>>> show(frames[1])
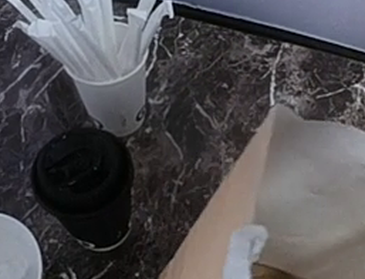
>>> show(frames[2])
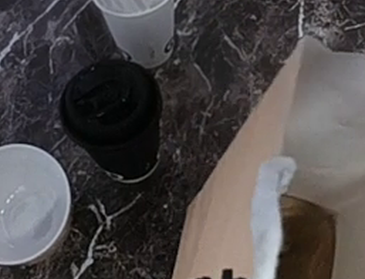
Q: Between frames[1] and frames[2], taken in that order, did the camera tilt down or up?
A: Down
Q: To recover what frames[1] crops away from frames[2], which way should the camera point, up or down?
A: Down
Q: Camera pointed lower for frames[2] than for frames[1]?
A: Yes
